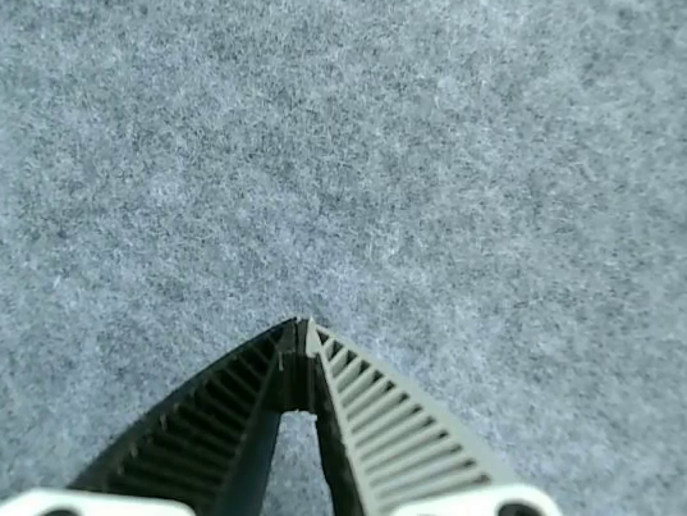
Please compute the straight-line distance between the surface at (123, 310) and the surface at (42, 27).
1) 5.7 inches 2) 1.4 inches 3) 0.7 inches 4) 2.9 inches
4) 2.9 inches
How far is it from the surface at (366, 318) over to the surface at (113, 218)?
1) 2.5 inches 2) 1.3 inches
1) 2.5 inches
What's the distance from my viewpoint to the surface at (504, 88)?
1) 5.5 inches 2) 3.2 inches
1) 5.5 inches
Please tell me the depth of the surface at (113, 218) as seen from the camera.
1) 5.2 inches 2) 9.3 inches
1) 5.2 inches
